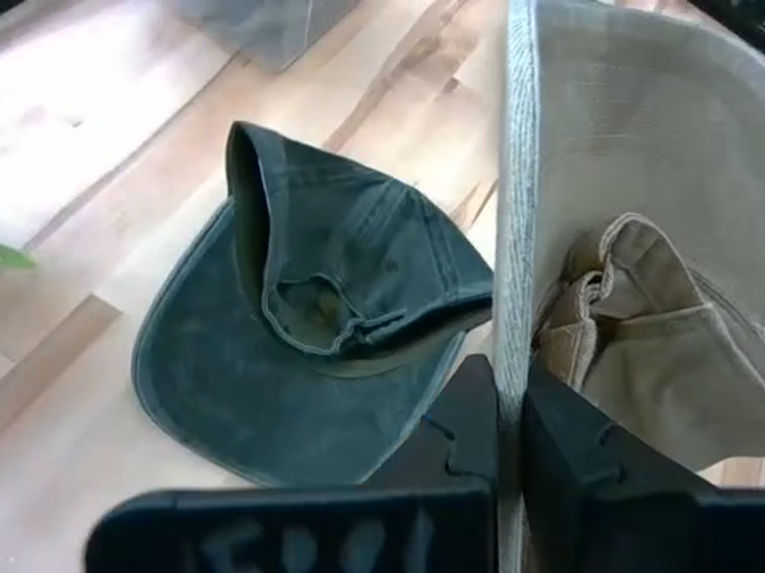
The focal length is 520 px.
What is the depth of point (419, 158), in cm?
44.9
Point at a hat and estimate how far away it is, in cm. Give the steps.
Position in the image: (324, 296)
Opposite edges: (246, 476), (382, 174)
Span in the image = √((382 - 246)² + (476 - 174)²) = 331 px
Actual span ≈ 23.0 cm
Depth = focal length · actual span / span in the image = 520 · 23.0 / 331 = 36.1 cm
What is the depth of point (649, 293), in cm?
16.1
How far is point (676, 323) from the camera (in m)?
0.154
